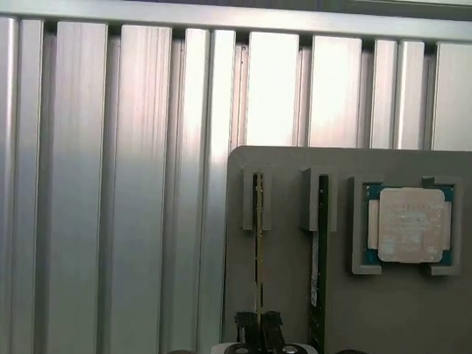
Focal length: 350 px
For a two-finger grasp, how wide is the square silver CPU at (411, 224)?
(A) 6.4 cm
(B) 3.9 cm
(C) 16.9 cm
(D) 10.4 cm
(B) 3.9 cm

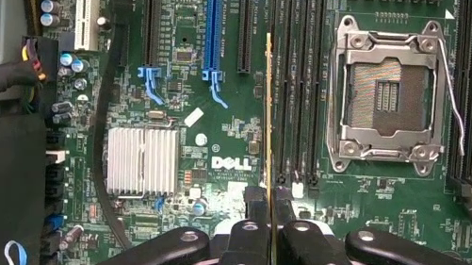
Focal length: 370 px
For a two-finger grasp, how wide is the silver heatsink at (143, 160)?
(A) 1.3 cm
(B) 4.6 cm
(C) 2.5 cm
(B) 4.6 cm

